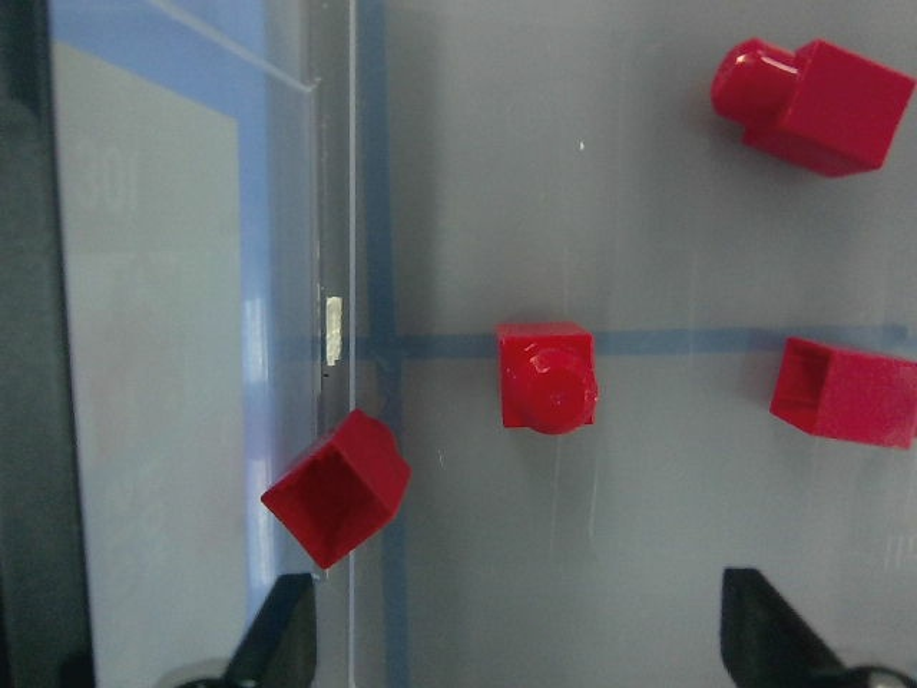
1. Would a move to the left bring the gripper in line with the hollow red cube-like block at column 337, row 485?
yes
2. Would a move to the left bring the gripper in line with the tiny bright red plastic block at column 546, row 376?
no
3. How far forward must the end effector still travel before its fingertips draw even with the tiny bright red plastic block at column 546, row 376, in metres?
around 0.053 metres
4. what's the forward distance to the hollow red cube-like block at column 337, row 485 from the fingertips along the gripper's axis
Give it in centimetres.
around 5.3 centimetres
